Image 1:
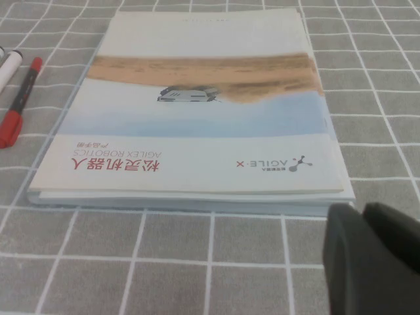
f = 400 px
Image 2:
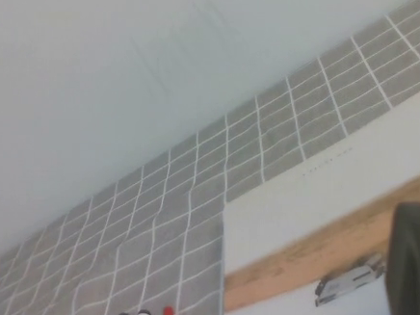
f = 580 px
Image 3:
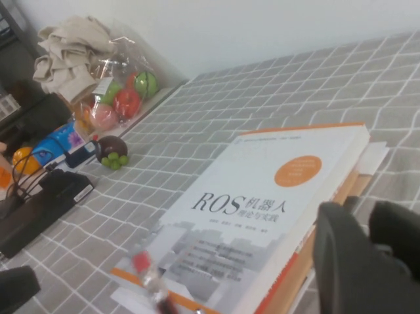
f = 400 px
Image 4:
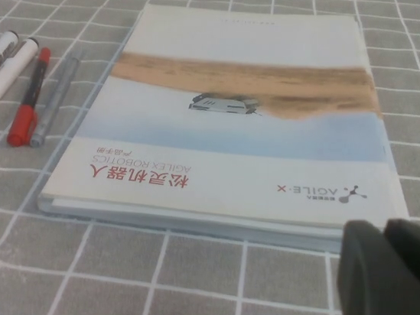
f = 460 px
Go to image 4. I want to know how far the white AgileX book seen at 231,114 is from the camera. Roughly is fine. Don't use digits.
fourteen inches
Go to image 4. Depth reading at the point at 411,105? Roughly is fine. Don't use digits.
fifteen inches
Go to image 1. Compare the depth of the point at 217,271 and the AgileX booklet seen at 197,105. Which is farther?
the AgileX booklet seen at 197,105
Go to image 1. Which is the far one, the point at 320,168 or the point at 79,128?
the point at 79,128
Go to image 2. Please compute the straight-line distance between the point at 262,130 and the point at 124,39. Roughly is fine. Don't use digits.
eight inches
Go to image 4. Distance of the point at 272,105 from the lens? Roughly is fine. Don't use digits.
fourteen inches
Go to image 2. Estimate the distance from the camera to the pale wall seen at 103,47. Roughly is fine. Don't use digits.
twenty-nine inches
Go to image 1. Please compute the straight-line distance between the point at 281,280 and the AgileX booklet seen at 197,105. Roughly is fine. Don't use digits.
six inches
